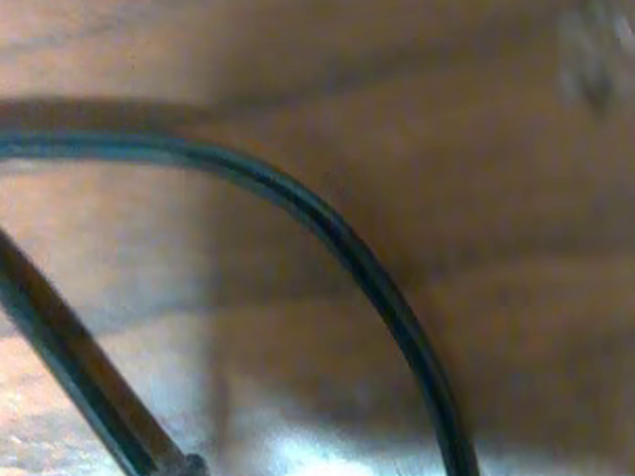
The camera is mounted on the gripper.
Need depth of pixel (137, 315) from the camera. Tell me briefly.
About 11.1 cm.
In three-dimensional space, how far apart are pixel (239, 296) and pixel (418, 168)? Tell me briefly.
Looks like 3.4 cm.
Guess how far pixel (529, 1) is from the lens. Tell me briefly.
It's 9.8 cm away.
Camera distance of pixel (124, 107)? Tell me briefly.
10.8 cm, roughly.
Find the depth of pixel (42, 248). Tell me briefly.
About 11.2 cm.
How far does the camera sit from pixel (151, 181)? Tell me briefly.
It's about 10.9 cm away.
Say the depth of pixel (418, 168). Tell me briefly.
Roughly 10.3 cm from the viewpoint.
